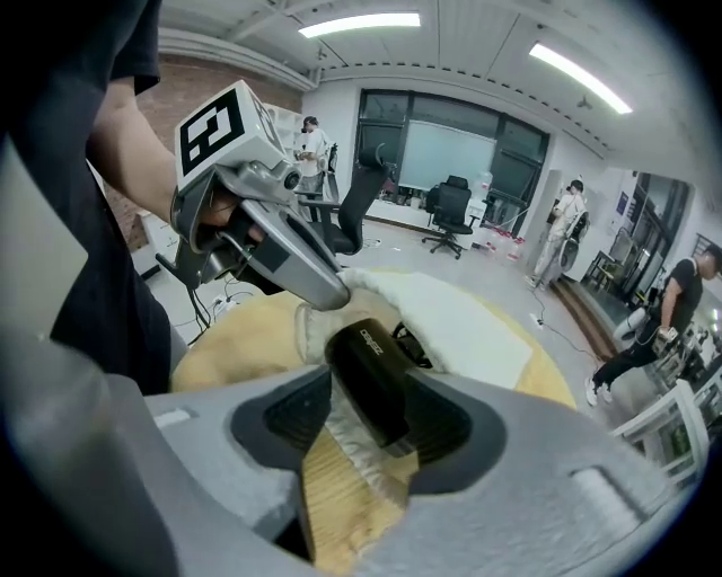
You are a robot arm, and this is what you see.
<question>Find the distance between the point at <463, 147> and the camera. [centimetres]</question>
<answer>237.5cm</answer>
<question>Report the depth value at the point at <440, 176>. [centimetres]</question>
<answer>279.9cm</answer>
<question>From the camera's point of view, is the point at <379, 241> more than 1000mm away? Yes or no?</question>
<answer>yes</answer>
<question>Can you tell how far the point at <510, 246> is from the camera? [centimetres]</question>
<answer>233.6cm</answer>
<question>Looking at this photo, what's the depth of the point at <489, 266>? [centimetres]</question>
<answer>235.8cm</answer>
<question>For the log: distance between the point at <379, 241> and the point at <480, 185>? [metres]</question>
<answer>1.884m</answer>
